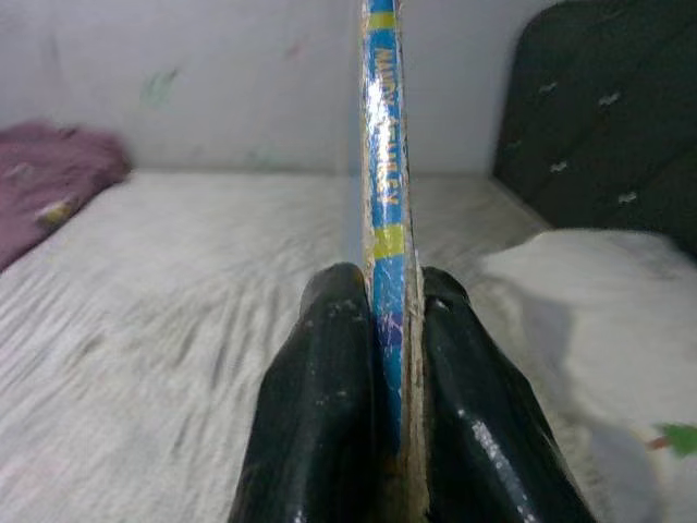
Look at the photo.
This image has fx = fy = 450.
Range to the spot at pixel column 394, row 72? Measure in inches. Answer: 4.0 inches
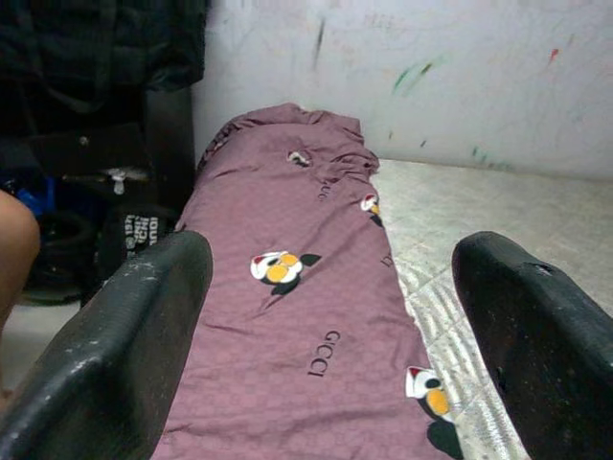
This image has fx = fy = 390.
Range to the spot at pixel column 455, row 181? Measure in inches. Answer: 46.7 inches
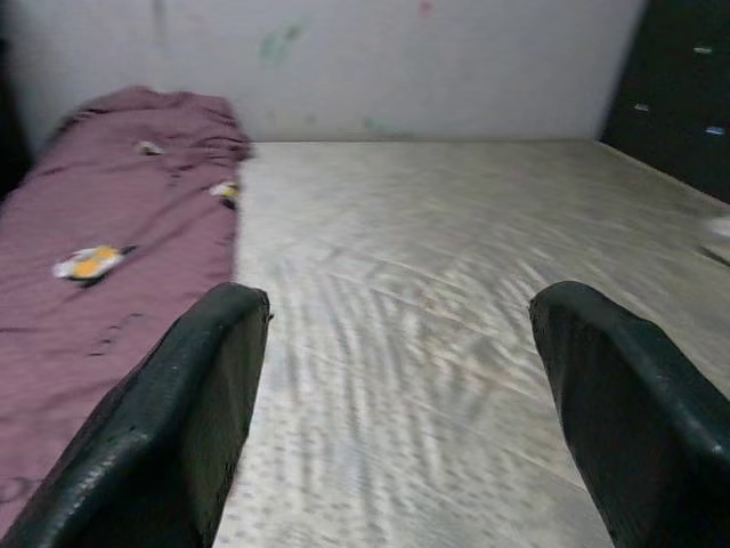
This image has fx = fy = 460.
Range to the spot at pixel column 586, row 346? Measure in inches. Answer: 3.2 inches
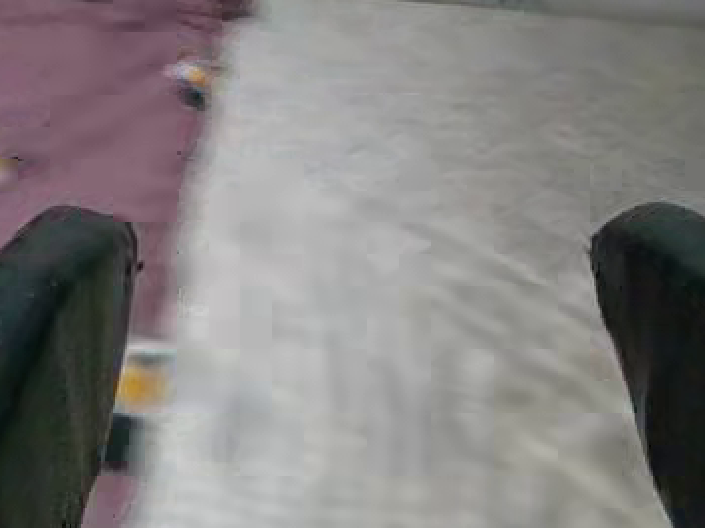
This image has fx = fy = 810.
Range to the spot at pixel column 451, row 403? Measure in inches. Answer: 24.9 inches
